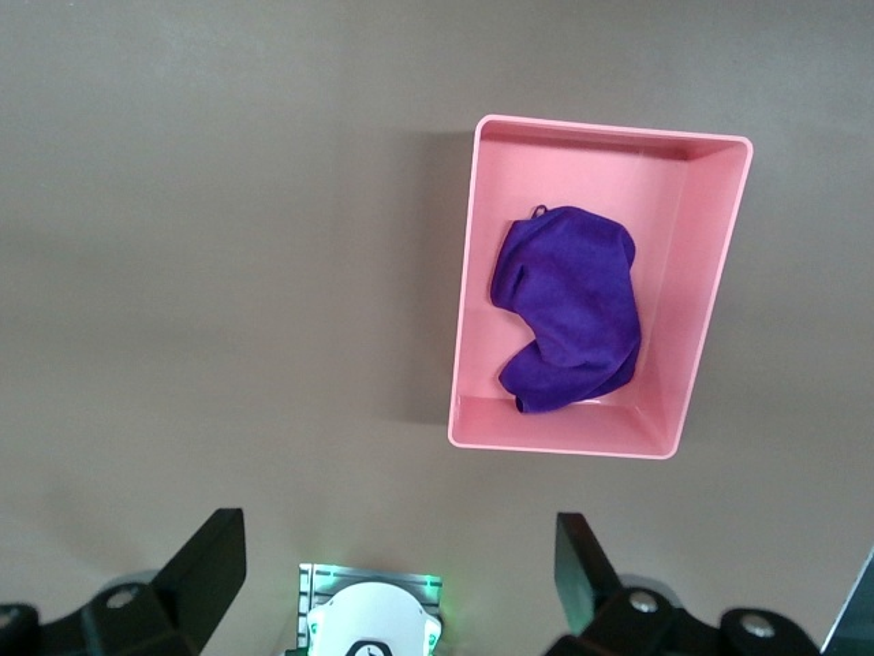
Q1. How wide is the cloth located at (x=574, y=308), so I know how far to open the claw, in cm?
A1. ~14.1 cm

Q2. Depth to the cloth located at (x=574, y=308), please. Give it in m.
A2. ~0.574 m

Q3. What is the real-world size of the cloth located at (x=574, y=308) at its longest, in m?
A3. ~0.223 m

